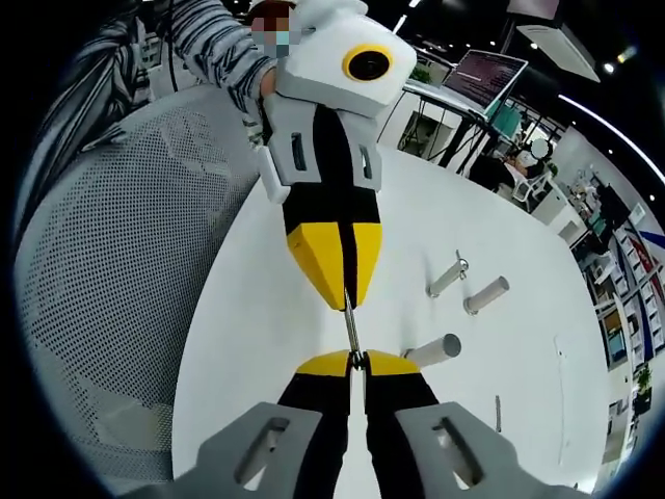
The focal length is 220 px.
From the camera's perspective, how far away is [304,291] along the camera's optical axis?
0.206m

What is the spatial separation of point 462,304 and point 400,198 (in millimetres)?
192

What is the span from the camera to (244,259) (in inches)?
8.21

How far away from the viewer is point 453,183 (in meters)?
0.456

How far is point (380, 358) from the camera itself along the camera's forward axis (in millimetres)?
101

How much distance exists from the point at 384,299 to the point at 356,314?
0.119ft

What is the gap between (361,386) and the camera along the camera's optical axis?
16.5 centimetres

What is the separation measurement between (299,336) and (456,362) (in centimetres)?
16.9

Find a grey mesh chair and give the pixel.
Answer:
(125, 270)

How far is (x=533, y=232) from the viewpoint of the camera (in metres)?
0.488

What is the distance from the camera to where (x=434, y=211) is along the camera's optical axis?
35.3cm

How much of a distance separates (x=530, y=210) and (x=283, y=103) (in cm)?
391.7

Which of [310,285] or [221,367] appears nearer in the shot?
[221,367]

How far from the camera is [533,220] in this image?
55.1cm

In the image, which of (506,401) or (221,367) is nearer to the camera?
(221,367)

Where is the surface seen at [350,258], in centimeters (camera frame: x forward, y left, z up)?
(11.5, -0.3, -0.2)

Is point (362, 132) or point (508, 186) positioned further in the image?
point (508, 186)

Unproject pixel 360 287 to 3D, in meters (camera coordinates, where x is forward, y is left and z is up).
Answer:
(0.115, -0.008, -0.017)
